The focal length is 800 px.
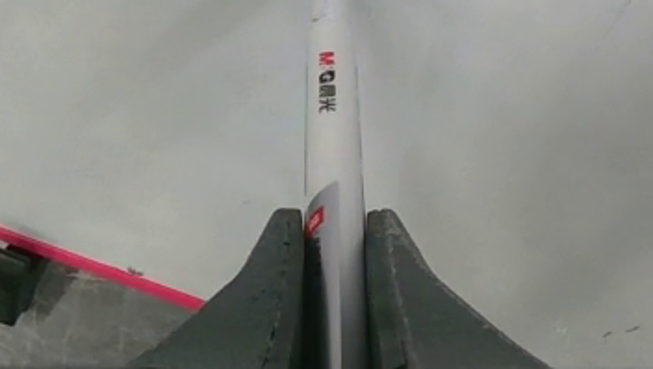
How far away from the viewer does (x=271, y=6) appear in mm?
200

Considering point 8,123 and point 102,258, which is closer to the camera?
point 8,123

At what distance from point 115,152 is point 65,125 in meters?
0.017

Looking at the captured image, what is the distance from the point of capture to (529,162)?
0.700 ft

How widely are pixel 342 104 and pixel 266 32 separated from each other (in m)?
0.065

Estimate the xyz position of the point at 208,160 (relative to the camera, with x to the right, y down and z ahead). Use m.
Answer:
(-0.035, -0.008, 0.240)

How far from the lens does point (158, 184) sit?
9.92 inches

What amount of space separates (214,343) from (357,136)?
0.067 meters

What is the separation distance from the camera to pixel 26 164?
25.9 cm

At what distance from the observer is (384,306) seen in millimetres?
97

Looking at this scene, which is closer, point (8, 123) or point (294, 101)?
point (294, 101)

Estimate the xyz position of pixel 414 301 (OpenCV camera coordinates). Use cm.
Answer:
(1.1, 1.4, 9.8)

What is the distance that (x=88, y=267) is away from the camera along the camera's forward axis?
0.287 metres

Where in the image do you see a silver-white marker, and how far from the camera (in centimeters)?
[331,112], 14.7 centimeters

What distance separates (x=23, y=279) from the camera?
27.7 centimetres

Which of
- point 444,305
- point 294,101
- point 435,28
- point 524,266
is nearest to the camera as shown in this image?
point 444,305

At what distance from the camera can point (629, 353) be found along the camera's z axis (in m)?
0.255

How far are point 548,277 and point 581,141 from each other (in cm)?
5.2
